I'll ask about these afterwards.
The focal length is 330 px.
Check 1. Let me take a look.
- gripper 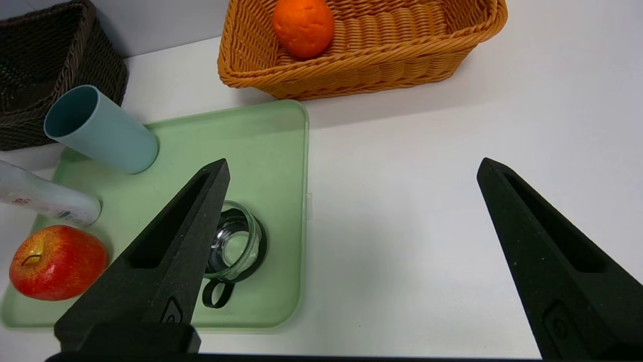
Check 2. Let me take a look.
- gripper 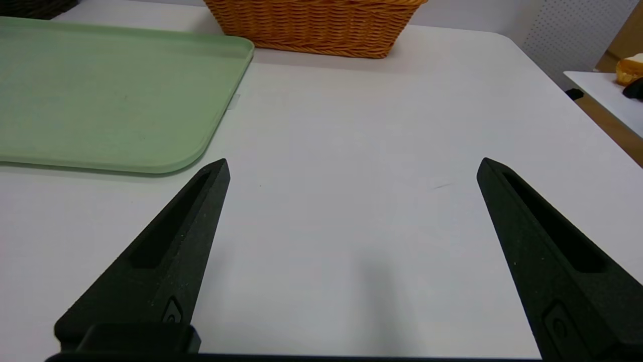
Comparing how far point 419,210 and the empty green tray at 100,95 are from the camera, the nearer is point 419,210.
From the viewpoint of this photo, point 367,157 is 28.2 cm away.
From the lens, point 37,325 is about 16.2 cm away.
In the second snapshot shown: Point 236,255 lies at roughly 20.0 cm from the camera.
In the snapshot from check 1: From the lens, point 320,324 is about 30.2 cm away.
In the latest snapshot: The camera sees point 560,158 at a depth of 30.5 cm.
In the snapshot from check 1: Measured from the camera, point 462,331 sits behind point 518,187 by 16.6 cm.
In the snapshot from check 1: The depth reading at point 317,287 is 31.7 cm.
